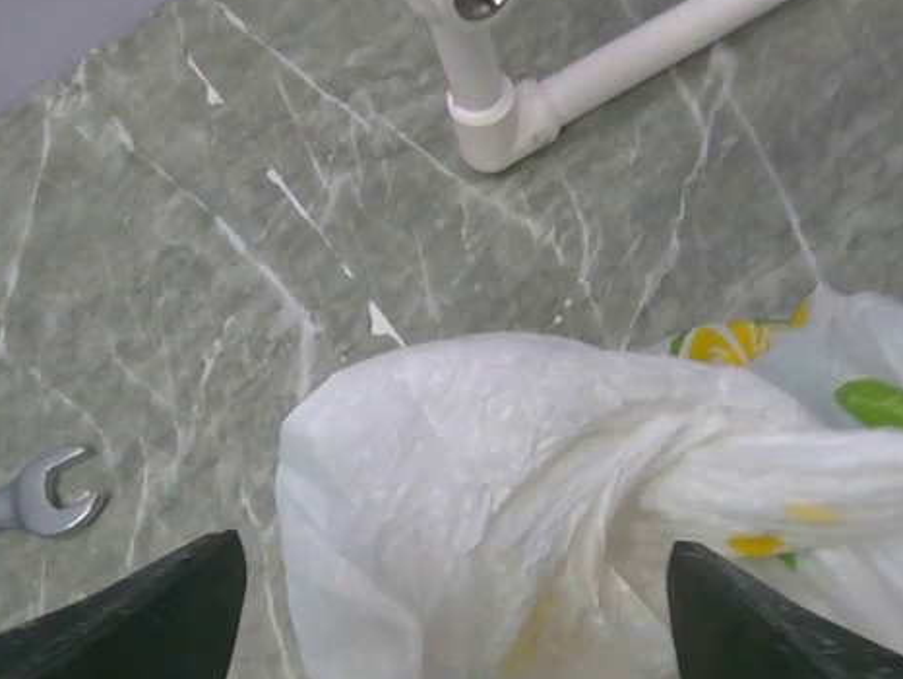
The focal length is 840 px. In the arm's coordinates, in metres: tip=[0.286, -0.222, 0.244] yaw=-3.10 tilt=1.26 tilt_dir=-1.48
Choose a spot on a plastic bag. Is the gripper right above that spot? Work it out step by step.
Plastic bag: pixel (504, 462)
Where the gripper would land: (475, 583)
Error right in the picture ≈ 0.007 m
Error up in the picture ≈ 0.024 m
Picture right, in the arm's axes = (cos(yaw), sin(yaw)) = (cos(-3.10), sin(-3.10)) = (-0.999, -0.042)
Picture up, in the arm's axes = (-sin(yaw), cos(yaw)) = (0.042, -0.999)
Move = error right × picture right + error up × picture up = 0.007 × (-0.999, -0.042) + 0.024 × (0.042, -0.999) = (-0.006, -0.024) m
Target = tip + move = (0.286, -0.222) + (-0.006, -0.024) = (0.280, -0.246) m
Distance to move = √((-0.006)² + (-0.024)²) = 0.025 m
Lined up (within 0.02 m)? 0.025 ≥ 0.02, so no
